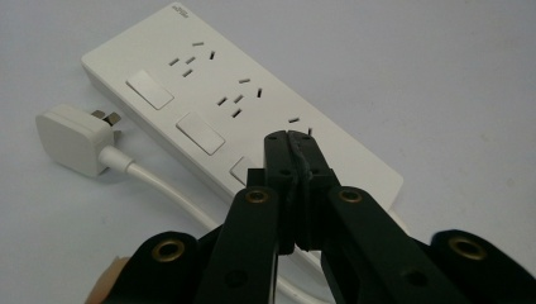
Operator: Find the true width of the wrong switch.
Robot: 1.3 centimetres
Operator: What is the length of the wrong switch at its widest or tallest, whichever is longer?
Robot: 2.9 centimetres
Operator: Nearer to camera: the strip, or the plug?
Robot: The plug
